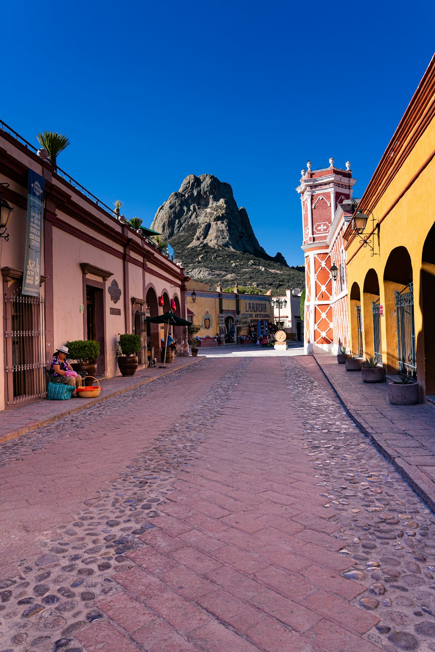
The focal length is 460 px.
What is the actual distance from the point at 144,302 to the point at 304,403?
37.2 ft

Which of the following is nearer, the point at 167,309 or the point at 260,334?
the point at 167,309

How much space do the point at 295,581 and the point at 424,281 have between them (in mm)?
5817

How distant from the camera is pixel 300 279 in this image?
70.6m

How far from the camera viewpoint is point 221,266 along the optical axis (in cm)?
7131

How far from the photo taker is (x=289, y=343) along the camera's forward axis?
45094mm

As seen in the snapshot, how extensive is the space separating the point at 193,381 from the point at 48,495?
31.4 feet

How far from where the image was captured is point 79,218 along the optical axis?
41.4 ft

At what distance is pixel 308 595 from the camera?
2410 millimetres

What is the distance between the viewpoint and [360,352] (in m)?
16.0

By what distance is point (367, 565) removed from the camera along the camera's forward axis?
2.71m

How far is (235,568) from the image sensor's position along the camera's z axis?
270 cm

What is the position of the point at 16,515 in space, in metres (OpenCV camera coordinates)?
(-1.58, 1.49, 3.61)

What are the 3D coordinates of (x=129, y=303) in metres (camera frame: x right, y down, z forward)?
(-3.26, -0.83, 17.03)

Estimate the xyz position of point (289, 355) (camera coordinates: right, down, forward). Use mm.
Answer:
(3999, 1647, 25469)

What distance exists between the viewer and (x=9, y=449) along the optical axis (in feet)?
19.4

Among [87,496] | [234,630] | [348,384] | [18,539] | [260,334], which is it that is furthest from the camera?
[260,334]

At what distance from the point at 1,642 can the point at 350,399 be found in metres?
7.40

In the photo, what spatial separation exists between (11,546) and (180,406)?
5.82 meters

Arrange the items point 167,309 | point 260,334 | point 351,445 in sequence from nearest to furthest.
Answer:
point 351,445
point 167,309
point 260,334

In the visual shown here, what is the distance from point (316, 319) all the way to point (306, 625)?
75.2ft

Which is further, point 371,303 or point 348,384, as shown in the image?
point 371,303

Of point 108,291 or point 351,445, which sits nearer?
point 351,445
